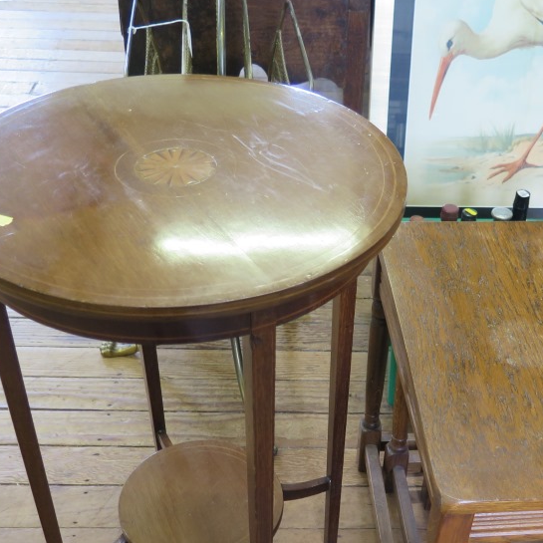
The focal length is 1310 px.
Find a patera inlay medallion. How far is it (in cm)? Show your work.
Pixel: (174, 166)
Edge pixels: (134, 168), (216, 164)
Apparent size = sqrt((216 - 134)**2 + (168 - 164)**2) = 82 px
Physical size ~ 9.0 cm
Distance = focal length * physical size / apparent size = 1310 * 9.0 / 82 = 143.8 cm
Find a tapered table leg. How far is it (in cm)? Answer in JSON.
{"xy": [259, 484], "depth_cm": 146.8}
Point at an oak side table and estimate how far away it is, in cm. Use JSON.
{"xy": [539, 454], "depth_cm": 143.1}
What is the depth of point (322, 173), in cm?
142.9
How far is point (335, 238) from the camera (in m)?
1.339
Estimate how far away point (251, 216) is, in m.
1.360
